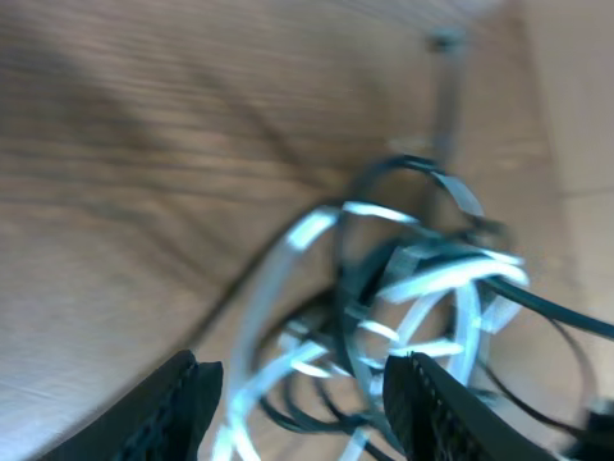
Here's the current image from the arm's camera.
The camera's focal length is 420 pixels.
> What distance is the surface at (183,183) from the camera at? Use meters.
0.284
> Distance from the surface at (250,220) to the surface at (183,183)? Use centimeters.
5.7
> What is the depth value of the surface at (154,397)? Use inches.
2.8
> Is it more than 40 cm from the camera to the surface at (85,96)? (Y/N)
N
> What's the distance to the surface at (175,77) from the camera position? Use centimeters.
29.2
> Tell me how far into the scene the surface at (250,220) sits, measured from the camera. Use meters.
0.315
